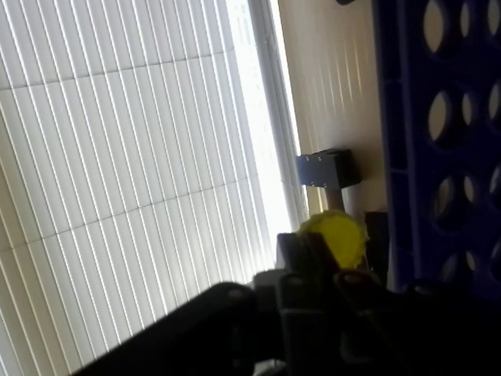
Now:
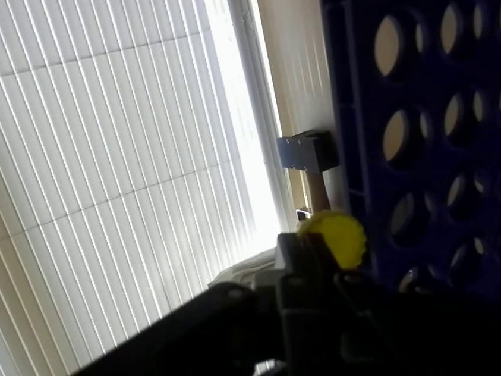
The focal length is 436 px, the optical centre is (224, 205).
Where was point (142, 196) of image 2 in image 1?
[159, 209]
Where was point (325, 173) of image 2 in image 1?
[344, 190]
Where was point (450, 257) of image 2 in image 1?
[491, 248]
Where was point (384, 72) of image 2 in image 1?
[432, 48]
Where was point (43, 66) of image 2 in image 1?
[71, 77]
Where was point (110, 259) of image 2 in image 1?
[125, 272]
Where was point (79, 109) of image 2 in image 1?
[103, 121]
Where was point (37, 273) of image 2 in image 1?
[51, 282]
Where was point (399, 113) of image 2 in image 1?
[441, 95]
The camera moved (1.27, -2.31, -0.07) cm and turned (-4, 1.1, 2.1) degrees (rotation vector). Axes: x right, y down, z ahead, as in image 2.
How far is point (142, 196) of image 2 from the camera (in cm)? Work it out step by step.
Same point in image 1: (159, 209)
Lens distortion: small
Corrected for the turn = (159, 209) rotated by (4, -1.1, -2.1) degrees = (150, 181)
Disparity in y = 181 - 196 = -15 px
Pixels from centre = 181 - 205 = -24 px
Depth = (focal length · move down - pixels from centre · move ahead) / disparity = (436 · (-2.31) - (-24) · (-0.07)) / (-15) = (-1007.16 - 1.68) / (-15) = -1008.84 / (-15) = 67.3 cm
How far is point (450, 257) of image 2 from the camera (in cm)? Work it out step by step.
Same point in image 1: (491, 248)
Lens distortion: small
Corrected for the turn = (491, 248) rotated by (4, -1.1, -2.1) degrees = (480, 208)
Disparity in y = 208 - 257 = -49 px
Pixels from centre = 208 - 205 = 3 px
Depth = (focal length · move down - pixels from centre · move ahead) / disparity = (436 · (-2.31) - 3 · (-0.07)) / (-49) = (-1007.16 - (-0.21)) / (-49) = -1006.95 / (-49) = 20.6 cm
